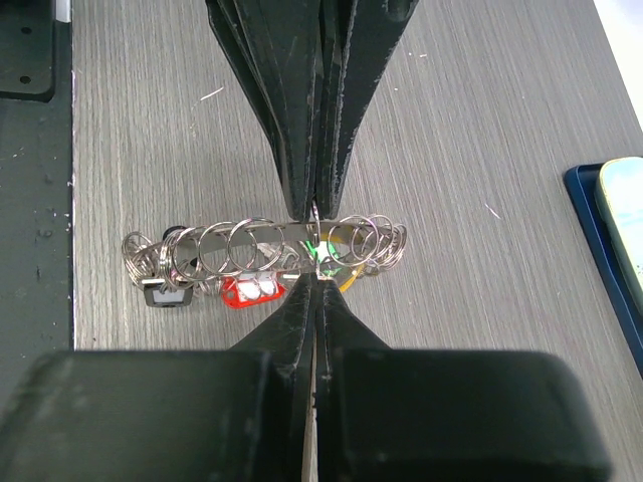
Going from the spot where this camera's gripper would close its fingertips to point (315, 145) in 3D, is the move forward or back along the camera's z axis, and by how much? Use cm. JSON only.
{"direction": "back", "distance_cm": 3.3}

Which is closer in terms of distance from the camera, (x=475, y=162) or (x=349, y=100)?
(x=349, y=100)

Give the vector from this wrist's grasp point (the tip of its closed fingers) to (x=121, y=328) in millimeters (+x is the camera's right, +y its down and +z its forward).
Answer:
(-128, 39, 104)

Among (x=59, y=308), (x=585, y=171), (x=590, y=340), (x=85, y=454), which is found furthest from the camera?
(x=585, y=171)

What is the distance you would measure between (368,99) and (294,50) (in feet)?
0.082

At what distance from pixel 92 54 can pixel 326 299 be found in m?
0.295

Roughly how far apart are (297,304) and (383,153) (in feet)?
0.936

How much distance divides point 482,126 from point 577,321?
230 mm

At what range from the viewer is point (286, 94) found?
99 mm

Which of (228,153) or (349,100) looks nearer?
(349,100)

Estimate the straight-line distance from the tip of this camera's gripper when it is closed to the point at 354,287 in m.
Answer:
0.176

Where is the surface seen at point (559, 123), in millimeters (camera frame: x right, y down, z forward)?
(294, -146, 485)

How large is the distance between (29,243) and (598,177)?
0.541 metres

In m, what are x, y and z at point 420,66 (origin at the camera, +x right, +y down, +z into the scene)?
(0.105, -0.187, 0.422)

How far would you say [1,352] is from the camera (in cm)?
22.8

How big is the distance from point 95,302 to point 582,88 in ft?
2.028

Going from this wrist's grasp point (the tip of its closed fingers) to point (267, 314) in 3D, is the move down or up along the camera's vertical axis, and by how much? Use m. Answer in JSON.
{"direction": "down", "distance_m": 0.037}

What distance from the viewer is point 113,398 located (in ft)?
0.105

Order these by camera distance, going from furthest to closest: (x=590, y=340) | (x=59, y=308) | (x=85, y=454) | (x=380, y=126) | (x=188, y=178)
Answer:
(x=590, y=340) > (x=380, y=126) > (x=188, y=178) > (x=59, y=308) > (x=85, y=454)

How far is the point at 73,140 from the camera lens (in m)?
0.274

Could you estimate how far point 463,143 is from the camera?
1.360 feet

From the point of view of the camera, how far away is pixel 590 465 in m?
0.029

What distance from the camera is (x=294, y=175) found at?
122 millimetres

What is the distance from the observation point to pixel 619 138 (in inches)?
20.76

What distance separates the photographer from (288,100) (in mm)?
100

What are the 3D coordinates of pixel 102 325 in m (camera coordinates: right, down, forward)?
(-0.141, 0.055, 0.250)

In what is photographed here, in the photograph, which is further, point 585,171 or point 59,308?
point 585,171
